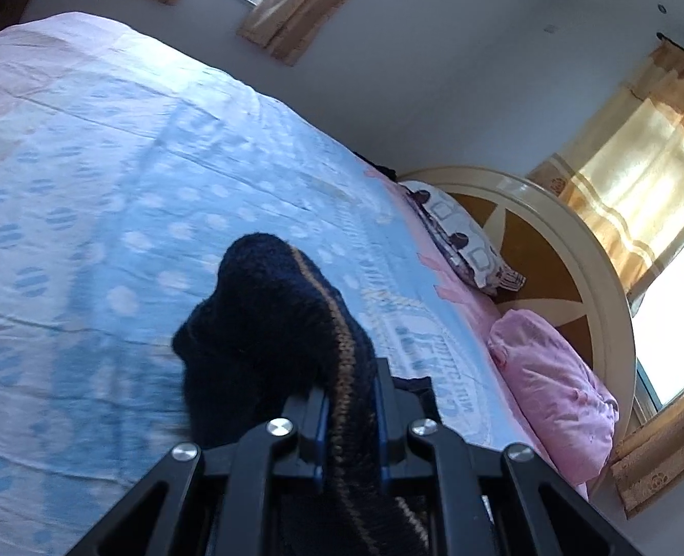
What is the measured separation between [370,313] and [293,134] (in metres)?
0.652

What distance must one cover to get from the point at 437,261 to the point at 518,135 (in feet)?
3.624

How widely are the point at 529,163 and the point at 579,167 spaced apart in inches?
11.98

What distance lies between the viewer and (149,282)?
0.243m

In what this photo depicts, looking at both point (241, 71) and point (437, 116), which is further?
point (437, 116)

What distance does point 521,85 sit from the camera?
146.3cm

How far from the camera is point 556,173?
1.189 meters

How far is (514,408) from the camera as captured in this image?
0.635 m

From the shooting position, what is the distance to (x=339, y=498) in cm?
8.0

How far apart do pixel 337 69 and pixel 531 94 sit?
4.023ft

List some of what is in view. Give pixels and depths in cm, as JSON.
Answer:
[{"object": "patterned pillow", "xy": [464, 240], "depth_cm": 111.0}, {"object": "bed", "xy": [106, 168], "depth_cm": 27.2}, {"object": "round cream headboard", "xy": [593, 265], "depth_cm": 96.7}, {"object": "pink pillow", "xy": [552, 388], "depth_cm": 63.7}]

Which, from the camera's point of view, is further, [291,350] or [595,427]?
[595,427]

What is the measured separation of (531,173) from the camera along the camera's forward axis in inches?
51.80

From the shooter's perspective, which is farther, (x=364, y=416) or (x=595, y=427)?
(x=595, y=427)

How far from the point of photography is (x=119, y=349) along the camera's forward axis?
0.185 metres

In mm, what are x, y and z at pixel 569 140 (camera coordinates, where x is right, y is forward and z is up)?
(1157, 1182, 723)

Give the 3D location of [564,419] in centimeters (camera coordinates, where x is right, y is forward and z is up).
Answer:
(56.7, 59.2, -35.9)

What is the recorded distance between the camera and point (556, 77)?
1270mm
